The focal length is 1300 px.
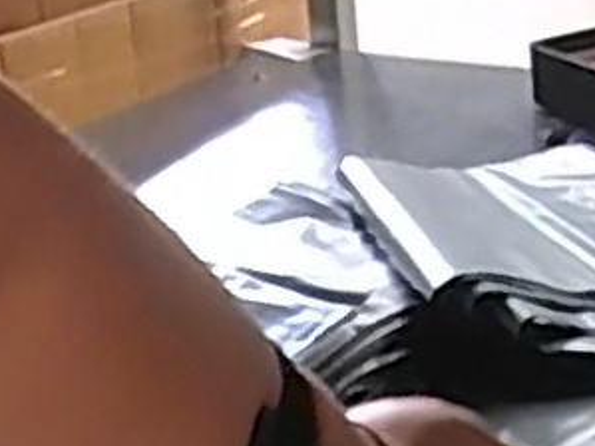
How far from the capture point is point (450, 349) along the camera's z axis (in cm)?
72.7

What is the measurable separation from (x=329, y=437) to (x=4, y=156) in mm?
179

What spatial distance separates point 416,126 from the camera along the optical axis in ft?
4.139

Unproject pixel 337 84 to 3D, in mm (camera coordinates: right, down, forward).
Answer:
(43, -147, 1394)

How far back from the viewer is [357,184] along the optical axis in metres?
0.940

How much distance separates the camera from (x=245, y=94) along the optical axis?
4.525ft

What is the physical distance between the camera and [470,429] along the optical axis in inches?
20.90

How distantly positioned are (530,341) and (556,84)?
1.642ft

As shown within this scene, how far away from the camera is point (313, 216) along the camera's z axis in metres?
0.932

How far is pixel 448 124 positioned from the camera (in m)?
1.241

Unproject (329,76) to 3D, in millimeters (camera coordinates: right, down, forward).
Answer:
(35, -157, 1406)

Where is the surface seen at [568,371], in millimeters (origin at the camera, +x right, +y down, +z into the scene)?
(148, 81, 703)

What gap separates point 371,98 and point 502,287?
63.4 centimetres

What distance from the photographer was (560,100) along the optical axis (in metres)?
1.156

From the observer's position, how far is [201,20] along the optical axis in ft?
4.814
